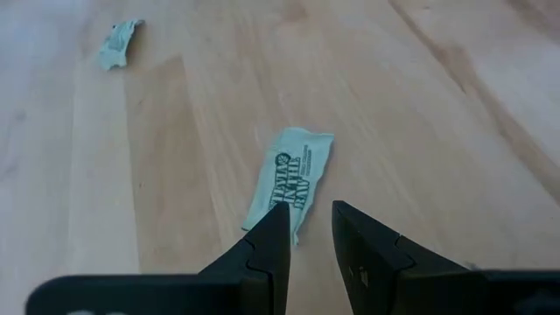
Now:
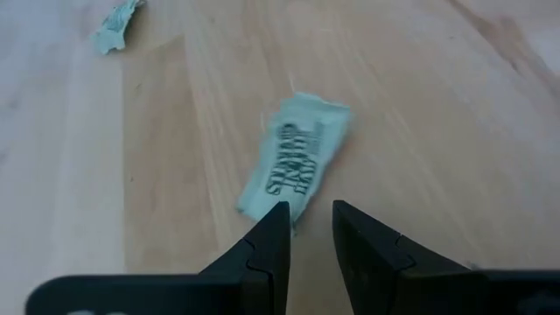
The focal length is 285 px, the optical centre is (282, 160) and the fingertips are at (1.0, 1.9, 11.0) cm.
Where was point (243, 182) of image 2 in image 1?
[248, 202]
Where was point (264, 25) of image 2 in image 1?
[256, 50]
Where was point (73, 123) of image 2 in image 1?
[81, 135]
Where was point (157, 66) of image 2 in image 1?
[157, 84]
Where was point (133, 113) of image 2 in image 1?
[137, 126]
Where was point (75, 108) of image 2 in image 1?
[81, 120]
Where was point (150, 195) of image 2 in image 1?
[158, 202]
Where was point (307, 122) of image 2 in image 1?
[299, 150]
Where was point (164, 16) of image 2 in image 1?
[161, 36]
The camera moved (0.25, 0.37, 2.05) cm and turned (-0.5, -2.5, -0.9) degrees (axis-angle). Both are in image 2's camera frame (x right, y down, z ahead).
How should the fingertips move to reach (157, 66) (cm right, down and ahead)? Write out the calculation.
Same point in image 1: (157, 84)
Lens distortion: small, but the parallax is too slight for a reliable depth
Depth ~ 18.0 cm
Right of the camera = (x - centre x) * depth / focal length = (157 - 282) * 18.0 / 285 = -7.9 cm
Down from the camera = (y - centre y) * depth / focal length = (66 - 160) * 18.0 / 285 = -5.9 cm
From the fingertips = (right, down, depth) - fingertips = (-7.9, -5.9, 18.0) - (1.0, 1.9, 11.0) = (-8.9, -7.8, 7.0) cm
If I closed now, would that point be between the fingertips? no
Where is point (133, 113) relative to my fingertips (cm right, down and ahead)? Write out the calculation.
Same point in image 1: (137, 126)
Lens distortion: small
Without the rotation = (137, 126) rotated by (0.5, 2.5, 0.9) degrees = (153, 122)
Disparity in x = 153 - 133 = 20 px
Pixels from centre = 153 - 282 = -129 px
Depth = (focal length * move right - pixels from centre * move ahead) / disparity = (285 * 0.25 - (-129) * 2.05) / 20 = (71.25 - (-264.45)) / 20 = 335.7 / 20 = 16.8 cm
Right of the camera = (x - centre x) * depth / focal length = (133 - 282) * 16.8 / 285 = -8.8 cm
Down from the camera = (y - centre y) * depth / focal length = (113 - 160) * 16.8 / 285 = -2.8 cm
From the fingertips = (right, down, depth) - fingertips = (-8.8, -2.8, 16.8) - (1.0, 1.9, 11.0) = (-9.8, -4.7, 5.8) cm
If I closed now, would that point be between the fingertips? no
